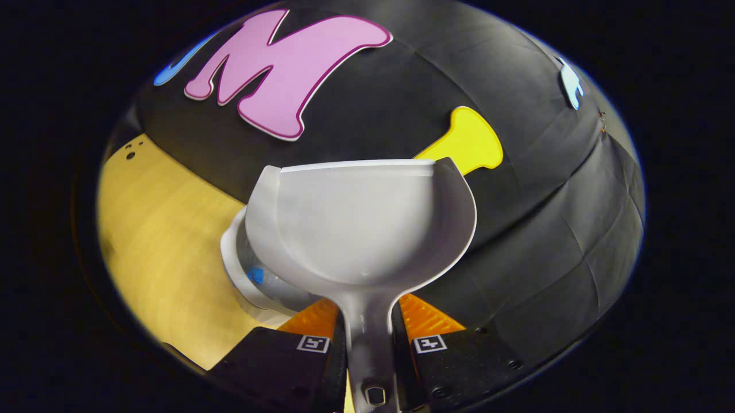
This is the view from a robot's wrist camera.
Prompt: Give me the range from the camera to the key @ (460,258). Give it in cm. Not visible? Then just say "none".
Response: none

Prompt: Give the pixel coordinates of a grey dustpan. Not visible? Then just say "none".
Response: (359,223)

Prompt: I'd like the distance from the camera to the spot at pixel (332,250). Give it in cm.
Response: 16.0

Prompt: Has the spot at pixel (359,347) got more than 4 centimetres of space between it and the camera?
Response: Yep

